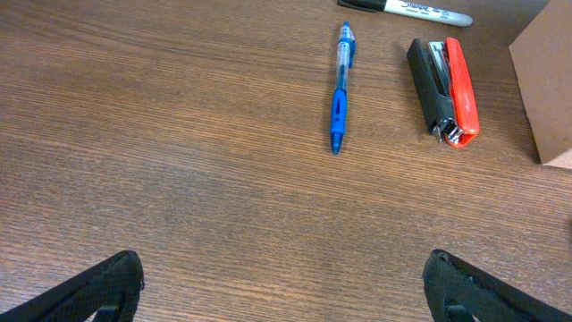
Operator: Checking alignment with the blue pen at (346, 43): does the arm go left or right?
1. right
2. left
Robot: 1.
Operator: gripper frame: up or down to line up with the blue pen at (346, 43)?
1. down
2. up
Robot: 2.
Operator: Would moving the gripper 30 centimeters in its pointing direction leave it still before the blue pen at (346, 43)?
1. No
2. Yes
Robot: 1.
